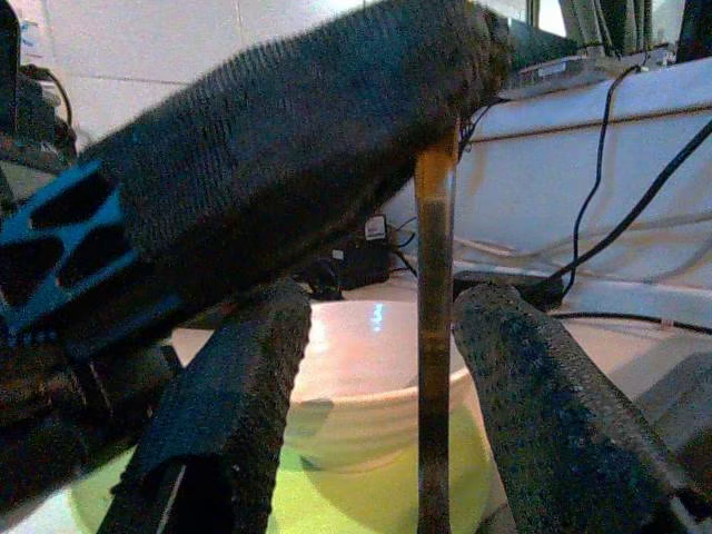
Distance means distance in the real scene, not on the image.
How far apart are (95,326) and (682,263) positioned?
0.49m

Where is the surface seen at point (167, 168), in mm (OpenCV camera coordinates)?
(-29, -15, 68)

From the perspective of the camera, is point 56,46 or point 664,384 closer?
point 664,384

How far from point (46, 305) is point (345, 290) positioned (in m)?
0.58

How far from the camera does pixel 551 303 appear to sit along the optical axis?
478 millimetres

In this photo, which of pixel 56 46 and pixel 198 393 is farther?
pixel 56 46

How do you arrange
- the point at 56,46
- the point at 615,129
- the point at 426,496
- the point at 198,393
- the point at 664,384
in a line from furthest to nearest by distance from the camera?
1. the point at 56,46
2. the point at 615,129
3. the point at 664,384
4. the point at 426,496
5. the point at 198,393

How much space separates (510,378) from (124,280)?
68 mm

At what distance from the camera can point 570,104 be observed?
0.46 m

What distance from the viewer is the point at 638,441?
0.06 metres

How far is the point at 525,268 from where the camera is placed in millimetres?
529

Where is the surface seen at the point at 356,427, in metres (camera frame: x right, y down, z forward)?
(0.002, 0.069, 0.190)

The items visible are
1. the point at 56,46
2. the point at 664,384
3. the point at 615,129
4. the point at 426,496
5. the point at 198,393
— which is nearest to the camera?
the point at 198,393

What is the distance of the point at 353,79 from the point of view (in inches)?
2.67

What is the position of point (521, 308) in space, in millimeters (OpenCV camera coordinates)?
(34, 9, 88)

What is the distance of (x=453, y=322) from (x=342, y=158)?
51 millimetres

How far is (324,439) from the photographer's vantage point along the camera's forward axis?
0.638 ft

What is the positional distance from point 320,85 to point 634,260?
1.548 feet

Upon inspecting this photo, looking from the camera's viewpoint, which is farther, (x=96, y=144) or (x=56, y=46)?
(x=56, y=46)

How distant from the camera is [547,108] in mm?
475

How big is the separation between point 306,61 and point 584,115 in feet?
1.53

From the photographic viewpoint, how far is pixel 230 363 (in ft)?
0.22

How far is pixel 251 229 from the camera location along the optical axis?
72 millimetres
